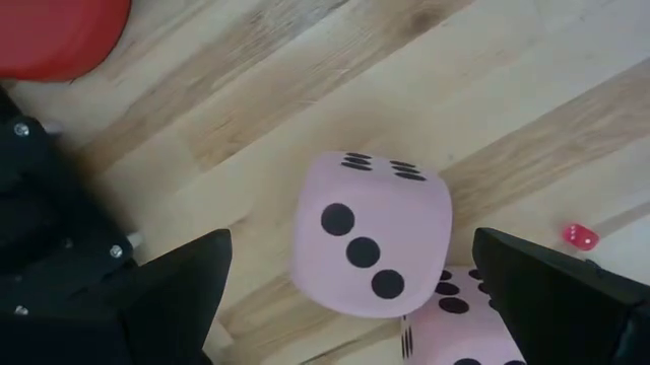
Is the arm lined up on the pink die at (373, 221), give or take 0.009m? True or false?
False
How far is the red die at (579, 234) from my fingertips?
Around 0.202m to the red die at (579, 234).
How far in front of the end effector tip, along its axis, is the pink die at (373, 221)?
0.050m ahead.
